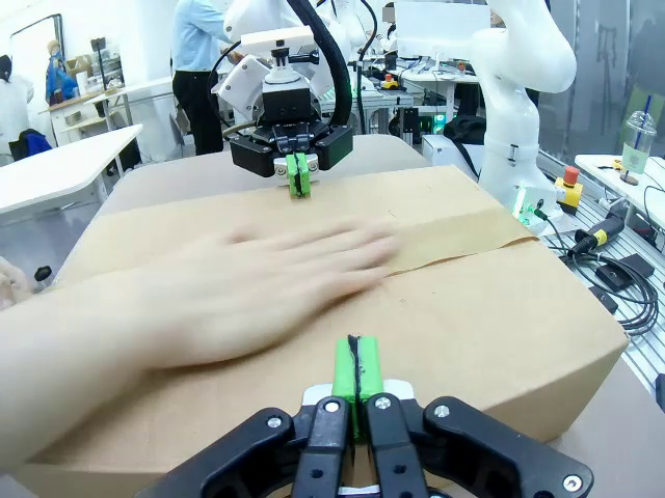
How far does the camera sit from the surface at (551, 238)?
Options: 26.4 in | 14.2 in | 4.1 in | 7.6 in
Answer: 26.4 in
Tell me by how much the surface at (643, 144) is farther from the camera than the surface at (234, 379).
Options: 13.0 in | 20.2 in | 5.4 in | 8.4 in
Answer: 20.2 in
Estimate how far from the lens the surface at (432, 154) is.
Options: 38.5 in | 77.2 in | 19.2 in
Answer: 77.2 in
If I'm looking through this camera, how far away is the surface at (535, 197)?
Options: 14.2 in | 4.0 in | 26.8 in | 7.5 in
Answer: 26.8 in
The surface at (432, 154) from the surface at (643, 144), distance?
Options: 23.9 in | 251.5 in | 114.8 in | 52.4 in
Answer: 52.4 in
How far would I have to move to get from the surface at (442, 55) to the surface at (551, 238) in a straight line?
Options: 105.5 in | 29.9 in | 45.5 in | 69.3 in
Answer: 69.3 in
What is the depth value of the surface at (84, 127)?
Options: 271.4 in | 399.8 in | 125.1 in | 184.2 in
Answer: 125.1 in
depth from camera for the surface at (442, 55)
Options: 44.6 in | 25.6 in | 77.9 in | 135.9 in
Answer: 77.9 in
